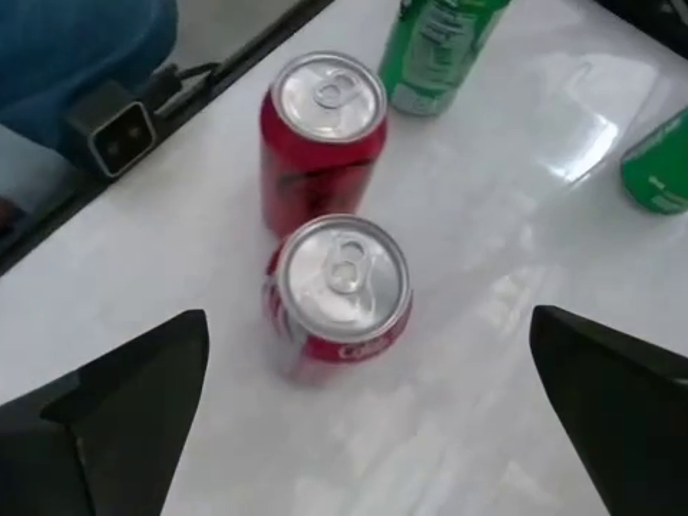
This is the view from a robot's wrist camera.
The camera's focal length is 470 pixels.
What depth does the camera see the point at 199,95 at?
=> 13.6 inches
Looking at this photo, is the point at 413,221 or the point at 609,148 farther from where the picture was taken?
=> The point at 609,148
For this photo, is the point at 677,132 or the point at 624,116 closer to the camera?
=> The point at 677,132
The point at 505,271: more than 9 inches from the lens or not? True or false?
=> True
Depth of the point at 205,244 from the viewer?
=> 12.0 inches
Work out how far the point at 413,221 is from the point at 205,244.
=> 5.8 inches
